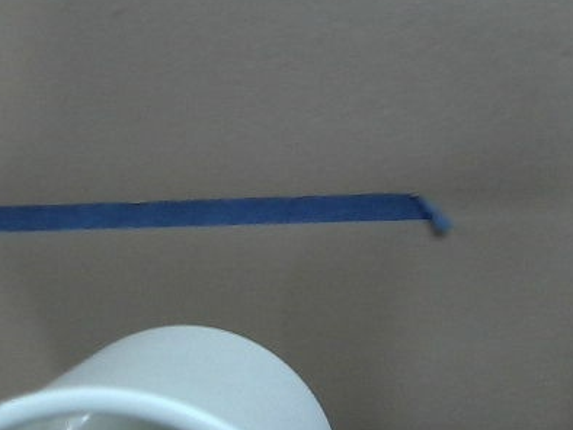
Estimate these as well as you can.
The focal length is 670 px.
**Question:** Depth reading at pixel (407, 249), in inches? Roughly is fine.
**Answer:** The camera is 9 in from pixel (407, 249).

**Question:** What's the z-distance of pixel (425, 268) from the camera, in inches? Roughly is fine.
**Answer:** The depth is 9 in.

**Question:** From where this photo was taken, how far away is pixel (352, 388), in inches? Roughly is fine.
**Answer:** Estimated at 10 in.

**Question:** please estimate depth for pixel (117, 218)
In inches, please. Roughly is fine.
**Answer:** It's roughly 10 in from the lens.

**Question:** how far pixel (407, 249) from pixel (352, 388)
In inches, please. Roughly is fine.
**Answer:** About 2 in apart.

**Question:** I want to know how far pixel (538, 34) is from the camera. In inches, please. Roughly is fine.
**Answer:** It's roughly 9 in from the lens.

